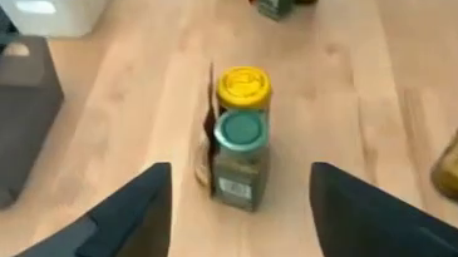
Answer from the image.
<question>To pick up the green-lidded jar located at (241, 128), how wide is it across? Roughly is fine.</question>
<answer>5cm.</answer>
